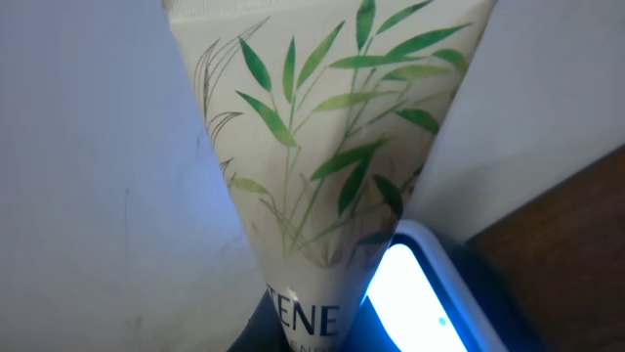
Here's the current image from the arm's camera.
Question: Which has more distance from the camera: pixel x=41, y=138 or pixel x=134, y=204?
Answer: pixel x=134, y=204

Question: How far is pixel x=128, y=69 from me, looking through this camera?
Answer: 16.7 centimeters

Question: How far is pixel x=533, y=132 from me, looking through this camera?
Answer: 18.4 centimeters

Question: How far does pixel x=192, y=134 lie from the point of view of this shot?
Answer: 19.2 centimeters

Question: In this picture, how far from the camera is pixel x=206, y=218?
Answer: 24.0 centimeters

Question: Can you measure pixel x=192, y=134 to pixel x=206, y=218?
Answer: 7.6 centimeters

